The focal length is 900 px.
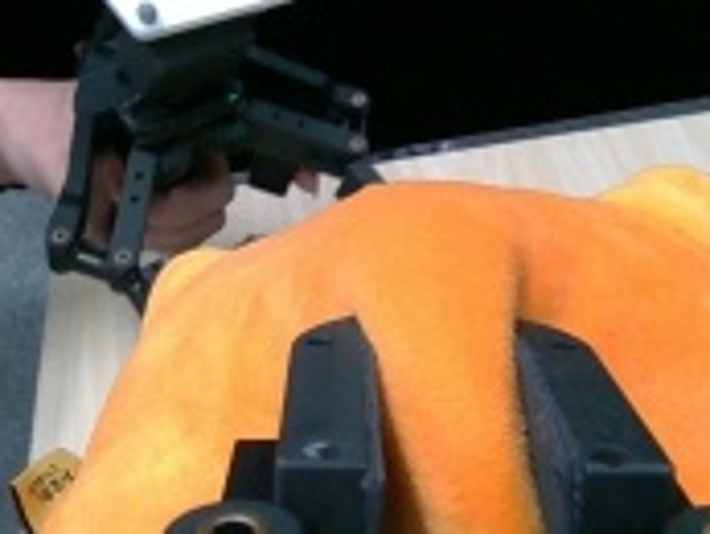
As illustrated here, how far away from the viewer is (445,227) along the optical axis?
0.11 metres

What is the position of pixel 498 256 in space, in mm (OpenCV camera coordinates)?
(16, -1, 102)

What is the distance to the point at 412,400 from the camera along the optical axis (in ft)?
0.28

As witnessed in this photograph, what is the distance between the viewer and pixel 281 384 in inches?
3.63

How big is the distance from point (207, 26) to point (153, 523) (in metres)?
0.25

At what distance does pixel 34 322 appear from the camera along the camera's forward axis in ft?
4.65

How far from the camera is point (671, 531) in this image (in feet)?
0.22

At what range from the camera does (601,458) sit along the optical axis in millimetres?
73

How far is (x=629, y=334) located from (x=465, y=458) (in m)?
0.03

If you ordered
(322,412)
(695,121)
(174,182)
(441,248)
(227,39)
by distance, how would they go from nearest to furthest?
1. (322,412)
2. (441,248)
3. (227,39)
4. (174,182)
5. (695,121)

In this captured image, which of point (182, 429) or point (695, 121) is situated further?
point (695, 121)

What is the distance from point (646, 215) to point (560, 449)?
6.3 centimetres

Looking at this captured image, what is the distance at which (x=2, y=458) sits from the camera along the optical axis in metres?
1.23

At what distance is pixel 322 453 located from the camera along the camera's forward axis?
0.235ft

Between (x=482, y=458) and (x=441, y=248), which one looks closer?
(x=482, y=458)

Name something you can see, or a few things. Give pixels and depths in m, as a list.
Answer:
- orange plush toy (625, 273): 0.105 m

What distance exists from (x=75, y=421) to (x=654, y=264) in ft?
1.19

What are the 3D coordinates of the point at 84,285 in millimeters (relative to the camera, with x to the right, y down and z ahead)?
(-148, 11, 486)
